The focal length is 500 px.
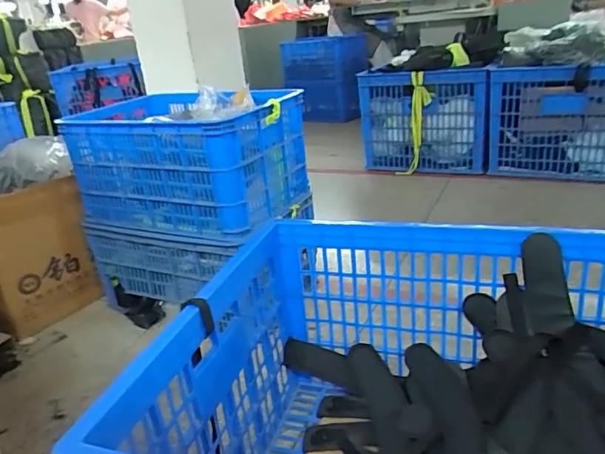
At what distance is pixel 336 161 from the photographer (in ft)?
8.732

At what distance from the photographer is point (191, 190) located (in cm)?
121.0

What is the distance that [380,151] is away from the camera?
8.006ft

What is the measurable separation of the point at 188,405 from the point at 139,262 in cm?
74.5

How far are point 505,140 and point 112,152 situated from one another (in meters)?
1.597

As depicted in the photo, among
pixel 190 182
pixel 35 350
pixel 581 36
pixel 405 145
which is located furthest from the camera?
pixel 405 145

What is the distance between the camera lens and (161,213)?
129.4cm

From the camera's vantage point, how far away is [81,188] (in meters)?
1.391

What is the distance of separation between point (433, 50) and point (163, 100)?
1291mm

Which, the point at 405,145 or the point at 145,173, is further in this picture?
the point at 405,145

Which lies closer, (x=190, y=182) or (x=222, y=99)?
(x=190, y=182)

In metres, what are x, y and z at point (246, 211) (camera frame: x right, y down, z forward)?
(-0.132, -0.036, 1.177)

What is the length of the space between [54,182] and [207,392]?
92.6 centimetres

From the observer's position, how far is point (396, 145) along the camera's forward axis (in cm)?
237.7

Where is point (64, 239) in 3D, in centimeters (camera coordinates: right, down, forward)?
(-68.9, 3.5, 144.0)

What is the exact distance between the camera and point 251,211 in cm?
118.1

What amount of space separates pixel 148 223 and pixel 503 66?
161.7 cm

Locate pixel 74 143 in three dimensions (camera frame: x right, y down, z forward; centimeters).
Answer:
(-62.1, -22.6, 135.3)

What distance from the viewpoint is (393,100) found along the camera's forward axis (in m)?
2.324

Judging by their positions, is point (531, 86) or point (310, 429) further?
point (531, 86)

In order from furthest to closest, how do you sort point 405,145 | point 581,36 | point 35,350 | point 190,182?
1. point 405,145
2. point 581,36
3. point 35,350
4. point 190,182

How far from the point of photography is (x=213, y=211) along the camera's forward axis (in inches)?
47.17

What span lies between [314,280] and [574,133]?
1.525 metres
